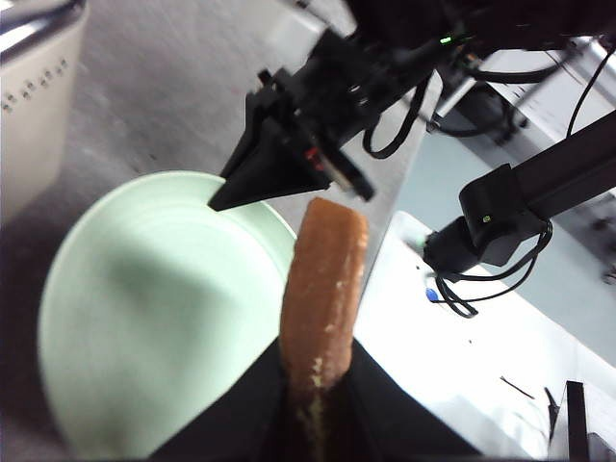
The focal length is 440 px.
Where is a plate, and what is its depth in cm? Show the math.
Position in the image: (143, 307)
Opposite edges: (46, 396), (269, 204)
Size in the image = sqrt((269 - 46)^2 + (396 - 204)^2) = 294 px
Actual size: about 17.6 cm
Depth = focal length * actual size / size in the image = 440 * 17.6 / 294 = 26.3 cm
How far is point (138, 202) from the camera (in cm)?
26.5
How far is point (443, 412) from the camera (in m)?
0.453
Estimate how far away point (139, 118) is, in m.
0.444
